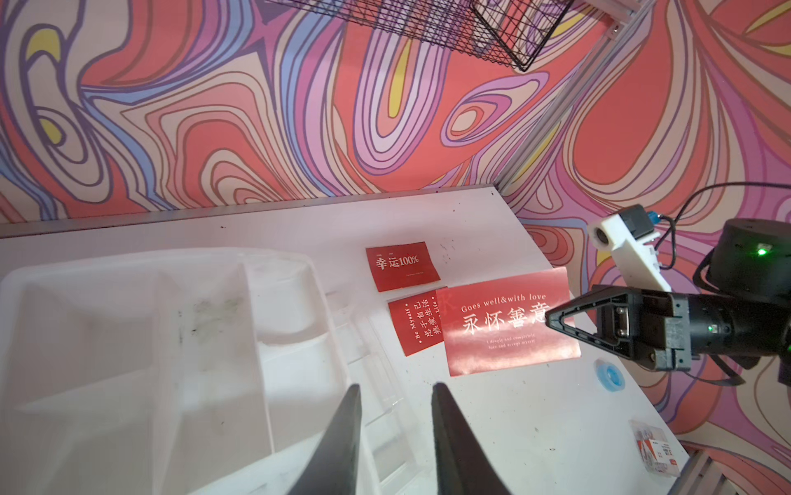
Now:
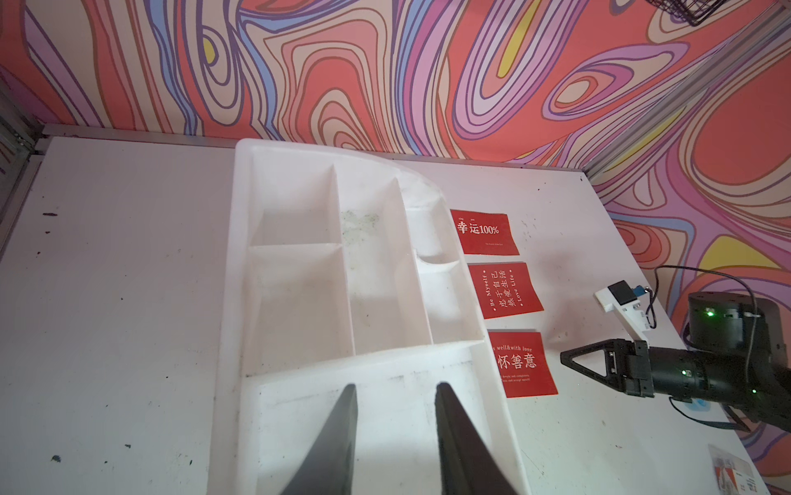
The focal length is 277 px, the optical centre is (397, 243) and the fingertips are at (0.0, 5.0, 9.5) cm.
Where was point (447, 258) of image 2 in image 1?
[321, 328]
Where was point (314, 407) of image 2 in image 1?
out of view
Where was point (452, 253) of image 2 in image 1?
[323, 323]
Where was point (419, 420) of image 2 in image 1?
out of view
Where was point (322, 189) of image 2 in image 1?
[151, 294]
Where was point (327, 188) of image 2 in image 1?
[155, 294]
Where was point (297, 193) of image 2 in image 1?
[123, 303]
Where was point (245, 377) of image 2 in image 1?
out of view
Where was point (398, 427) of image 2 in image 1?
out of view
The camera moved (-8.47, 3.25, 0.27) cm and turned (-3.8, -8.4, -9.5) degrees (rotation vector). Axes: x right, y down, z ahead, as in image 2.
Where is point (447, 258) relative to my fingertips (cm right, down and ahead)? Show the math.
Same point in image 1: (321, 328)
Lens distortion: small
Corrected for the turn = (321, 328) rotated by (3.8, 8.4, 9.5) degrees = (353, 296)
Disparity in x = 353 - 447 = -94 px
Pixels from centre = 353 - 397 = -44 px
Depth = (focal length × move right - pixels from centre × move ahead) / disparity = (277 × (-8.47) - (-44) × 0.27) / (-94) = (-2346.19 - (-11.88)) / (-94) = -2334.31 / (-94) = 24.8 cm
Right of the camera = (x - centre x) × depth / focal length = (447 - 397) × 24.8 / 277 = 4.5 cm
Down from the camera = (y - centre y) × depth / focal length = (258 - 243) × 24.8 / 277 = 1.3 cm
Offset = (right, down, depth) - fingertips = (4.5, 1.3, 24.8) - (0.0, 5.0, 9.5) = (4.5, -3.7, 15.3) cm
Between the fingers? no
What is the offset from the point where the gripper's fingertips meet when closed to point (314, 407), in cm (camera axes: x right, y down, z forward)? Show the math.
Same point in image 1: out of view, so can't triangulate
Estimated depth ≈ 17.2 cm
Right of the camera ≈ -5.1 cm
Down from the camera ≈ 9.6 cm
Offset = (right, down, depth) - fingertips = (-5.1, 9.6, 17.2) - (0.0, 5.0, 9.5) = (-5.1, 4.6, 7.7) cm
Between the fingers? no
